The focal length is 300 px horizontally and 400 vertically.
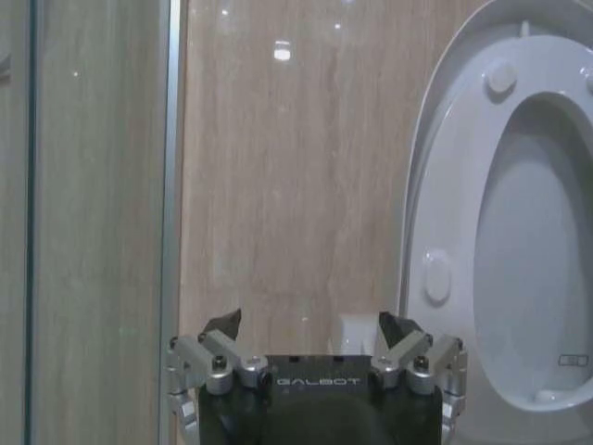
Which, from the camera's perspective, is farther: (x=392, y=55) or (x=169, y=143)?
(x=392, y=55)

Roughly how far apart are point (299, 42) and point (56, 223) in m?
0.64

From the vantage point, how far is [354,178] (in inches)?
28.73

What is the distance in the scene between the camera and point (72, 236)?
66.5 centimetres

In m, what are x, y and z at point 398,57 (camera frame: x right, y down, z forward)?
(0.243, -0.310, 0.734)

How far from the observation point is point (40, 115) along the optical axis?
673 mm

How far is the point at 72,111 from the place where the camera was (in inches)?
26.68

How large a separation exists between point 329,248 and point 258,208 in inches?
7.28

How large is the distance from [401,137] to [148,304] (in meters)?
0.65

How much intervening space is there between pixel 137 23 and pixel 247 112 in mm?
282

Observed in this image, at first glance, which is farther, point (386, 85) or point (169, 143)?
point (386, 85)

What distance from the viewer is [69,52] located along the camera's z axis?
26.70 inches

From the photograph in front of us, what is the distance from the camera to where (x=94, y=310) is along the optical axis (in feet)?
2.25

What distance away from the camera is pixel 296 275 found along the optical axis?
0.71 metres

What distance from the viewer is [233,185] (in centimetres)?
70.7

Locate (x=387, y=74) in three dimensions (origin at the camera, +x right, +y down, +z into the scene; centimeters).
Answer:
(21.6, -27.9, 73.3)

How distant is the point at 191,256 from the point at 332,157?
375mm

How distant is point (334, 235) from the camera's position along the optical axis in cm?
72.4

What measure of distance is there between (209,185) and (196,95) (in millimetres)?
162

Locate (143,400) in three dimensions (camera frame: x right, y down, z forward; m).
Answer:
(-0.336, 0.279, 0.642)
